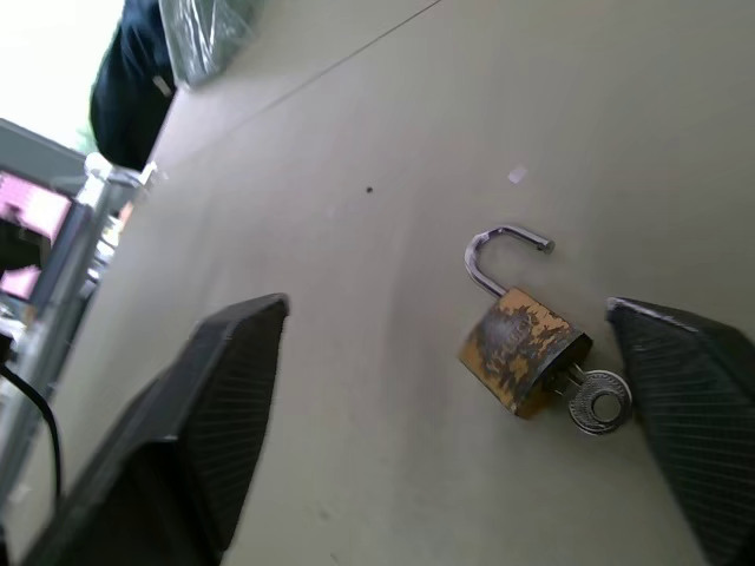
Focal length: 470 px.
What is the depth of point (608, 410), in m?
0.09
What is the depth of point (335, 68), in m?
0.27
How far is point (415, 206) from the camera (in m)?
0.17
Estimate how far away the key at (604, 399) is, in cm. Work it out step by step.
Actual size ~ 1.3 cm
Opposite edges: (587, 432), (618, 374)
Apparent size = sqrt((618 - 587)**2 + (432 - 374)**2) = 66 px
Depth = focal length * actual size / apparent size = 470 * 1.3 / 66 = 9.3 cm
